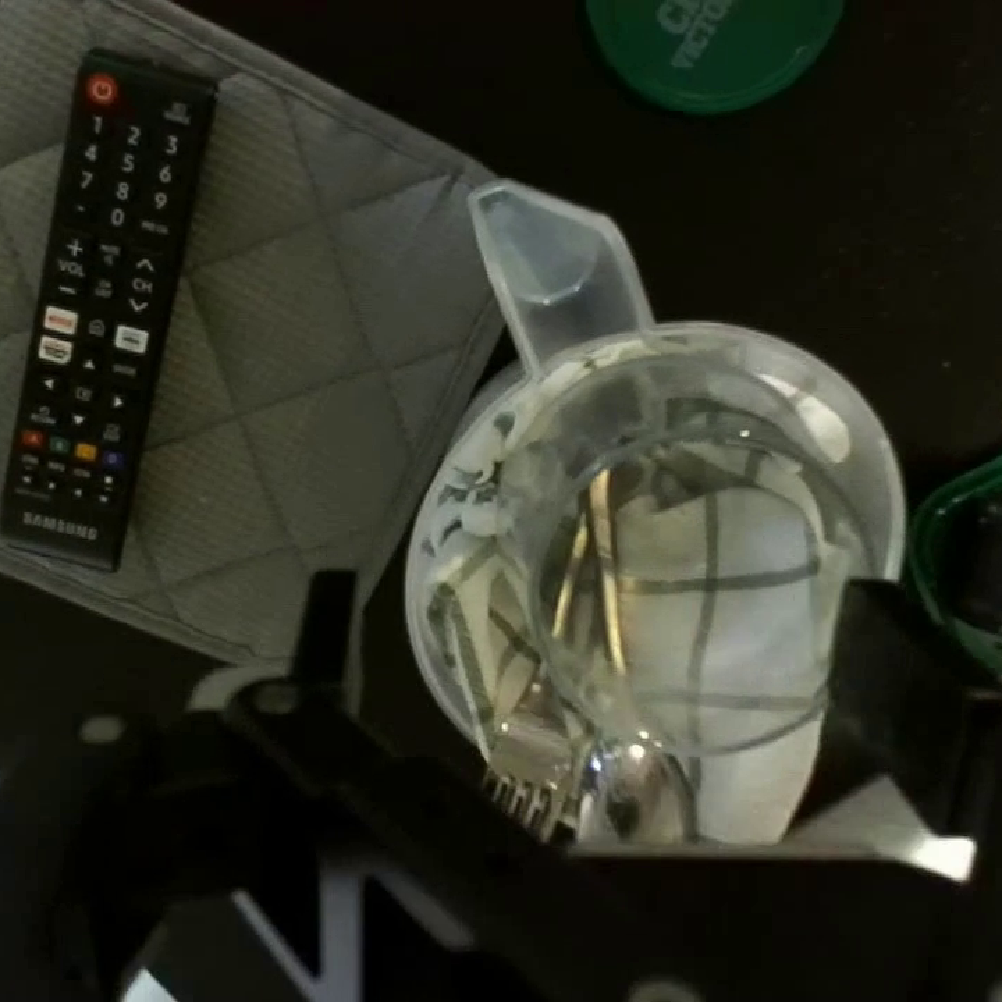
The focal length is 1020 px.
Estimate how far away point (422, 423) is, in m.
0.370
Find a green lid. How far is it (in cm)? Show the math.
Position in the image: (706, 53)
Edges: (604, 57), (816, 57)
Size in the image = 816 - 604 = 212 px
Actual size: about 7.2 cm
Distance from the camera = focal length * actual size / size in the image = 1020 * 7.2 / 212 = 34.6 cm
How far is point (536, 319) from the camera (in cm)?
26.5
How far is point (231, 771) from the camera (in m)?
0.113
